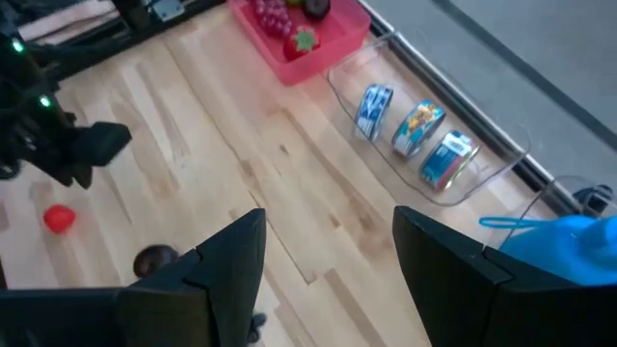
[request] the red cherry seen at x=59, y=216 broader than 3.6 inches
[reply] No.
